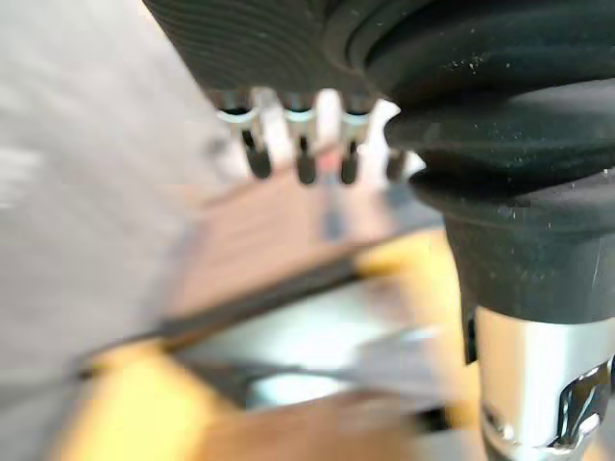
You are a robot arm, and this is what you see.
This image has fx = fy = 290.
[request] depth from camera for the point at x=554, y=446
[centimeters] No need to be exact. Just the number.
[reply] 9
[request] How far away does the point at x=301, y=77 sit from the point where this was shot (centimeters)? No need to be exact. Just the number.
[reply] 9
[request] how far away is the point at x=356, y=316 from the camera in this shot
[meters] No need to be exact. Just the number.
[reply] 0.35
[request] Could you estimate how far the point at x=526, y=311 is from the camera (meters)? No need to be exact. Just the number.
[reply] 0.07
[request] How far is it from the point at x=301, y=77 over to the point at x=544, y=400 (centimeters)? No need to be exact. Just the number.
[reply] 12
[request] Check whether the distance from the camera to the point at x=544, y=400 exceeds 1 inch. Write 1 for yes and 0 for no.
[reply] 1
